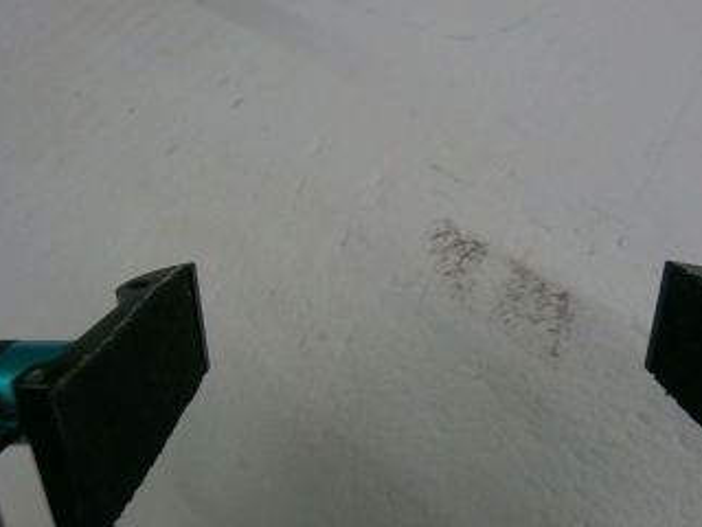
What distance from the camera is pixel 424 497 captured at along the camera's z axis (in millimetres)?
117

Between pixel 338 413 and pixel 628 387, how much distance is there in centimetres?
7.8

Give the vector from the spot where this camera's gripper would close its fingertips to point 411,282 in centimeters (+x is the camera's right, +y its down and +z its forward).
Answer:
(0.4, -0.1, 3.4)

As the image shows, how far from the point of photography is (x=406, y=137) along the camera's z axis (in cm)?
17.5

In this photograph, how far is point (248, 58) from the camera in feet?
0.67

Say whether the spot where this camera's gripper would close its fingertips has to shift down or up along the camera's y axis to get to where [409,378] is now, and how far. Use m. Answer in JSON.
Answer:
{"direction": "down", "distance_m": 0.025}

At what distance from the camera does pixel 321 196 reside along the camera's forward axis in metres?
0.17

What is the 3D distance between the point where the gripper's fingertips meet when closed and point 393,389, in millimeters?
34

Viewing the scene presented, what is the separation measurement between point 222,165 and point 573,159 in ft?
0.41

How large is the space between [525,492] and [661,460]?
0.04m

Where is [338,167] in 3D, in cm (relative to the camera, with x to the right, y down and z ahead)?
(-0.4, -3.4, 17.1)

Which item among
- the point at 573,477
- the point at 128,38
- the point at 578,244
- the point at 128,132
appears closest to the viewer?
the point at 573,477

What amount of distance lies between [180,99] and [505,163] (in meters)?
0.13

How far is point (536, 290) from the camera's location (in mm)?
140

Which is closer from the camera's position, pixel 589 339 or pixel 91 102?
pixel 589 339

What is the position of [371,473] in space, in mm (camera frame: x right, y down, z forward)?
(5, 53, 121)

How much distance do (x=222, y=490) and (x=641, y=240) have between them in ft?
0.46

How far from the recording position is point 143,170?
179mm

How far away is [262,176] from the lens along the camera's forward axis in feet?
0.56

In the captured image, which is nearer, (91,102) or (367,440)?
(367,440)

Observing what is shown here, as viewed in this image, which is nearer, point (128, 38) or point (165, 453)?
point (165, 453)

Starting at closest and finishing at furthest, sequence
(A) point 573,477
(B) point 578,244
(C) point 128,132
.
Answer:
(A) point 573,477 < (B) point 578,244 < (C) point 128,132

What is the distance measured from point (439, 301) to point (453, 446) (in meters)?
0.04

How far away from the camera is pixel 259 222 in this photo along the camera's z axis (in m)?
0.16

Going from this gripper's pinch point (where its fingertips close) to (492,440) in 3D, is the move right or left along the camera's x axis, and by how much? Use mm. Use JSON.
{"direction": "right", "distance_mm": 22}

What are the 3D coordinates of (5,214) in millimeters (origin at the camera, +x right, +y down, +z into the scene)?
(-123, -18, 176)

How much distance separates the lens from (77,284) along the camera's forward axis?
15.8cm
